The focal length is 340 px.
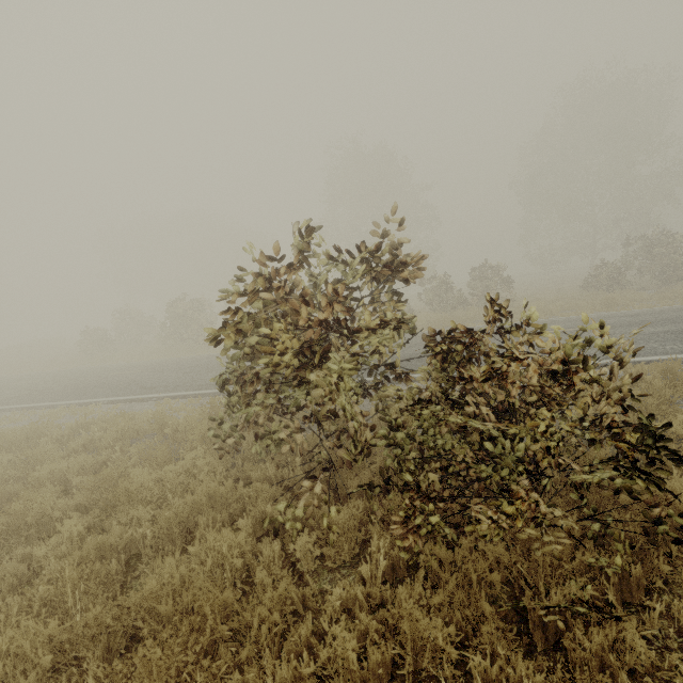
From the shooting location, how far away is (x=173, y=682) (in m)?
2.39

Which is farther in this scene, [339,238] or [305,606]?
[339,238]

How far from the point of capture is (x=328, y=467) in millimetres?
4273

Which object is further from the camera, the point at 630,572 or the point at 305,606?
the point at 305,606

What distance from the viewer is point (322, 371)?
327cm

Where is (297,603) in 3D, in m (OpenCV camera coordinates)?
(-0.41, 2.44, 3.18)

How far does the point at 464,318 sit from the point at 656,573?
15.7m

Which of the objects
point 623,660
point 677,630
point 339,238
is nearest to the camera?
point 623,660

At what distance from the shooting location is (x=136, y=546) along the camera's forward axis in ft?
14.2

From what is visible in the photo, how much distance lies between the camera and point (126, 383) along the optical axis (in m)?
13.1

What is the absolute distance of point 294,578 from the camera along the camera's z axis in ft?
11.8

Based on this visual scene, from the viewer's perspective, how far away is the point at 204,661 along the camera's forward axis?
244 centimetres

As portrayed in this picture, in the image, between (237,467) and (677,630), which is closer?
(677,630)

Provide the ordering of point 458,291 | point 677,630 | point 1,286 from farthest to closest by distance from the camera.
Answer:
point 1,286
point 458,291
point 677,630

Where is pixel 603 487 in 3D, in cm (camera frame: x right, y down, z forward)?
(212, 118, 276)

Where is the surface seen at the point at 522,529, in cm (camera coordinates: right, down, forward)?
(141, 147, 266)

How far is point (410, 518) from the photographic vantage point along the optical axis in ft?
10.1
